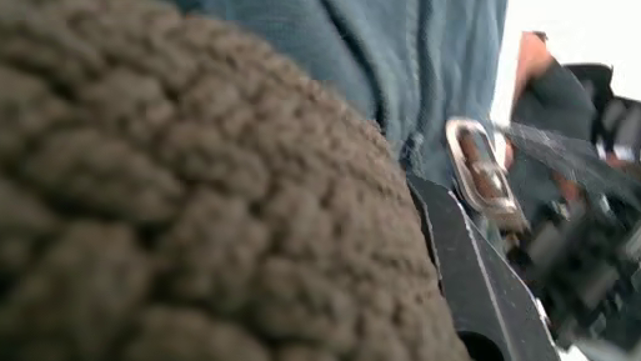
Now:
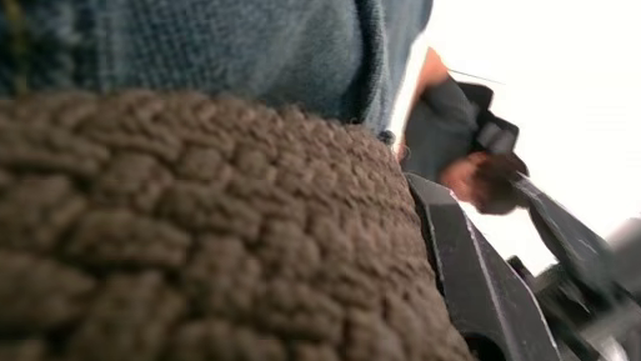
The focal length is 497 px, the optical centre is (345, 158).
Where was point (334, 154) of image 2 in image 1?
moved
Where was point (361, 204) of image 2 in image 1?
moved
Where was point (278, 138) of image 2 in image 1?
moved
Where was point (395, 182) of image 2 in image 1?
on the gripper
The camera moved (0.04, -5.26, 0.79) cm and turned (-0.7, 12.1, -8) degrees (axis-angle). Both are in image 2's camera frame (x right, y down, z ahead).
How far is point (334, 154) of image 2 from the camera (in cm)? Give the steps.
In image 1: it moved, so can't triangulate
Depth by eye ≈ 7.0 cm
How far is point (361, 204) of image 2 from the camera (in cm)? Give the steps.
In image 1: it moved, so can't triangulate
Depth by eye ≈ 6.8 cm
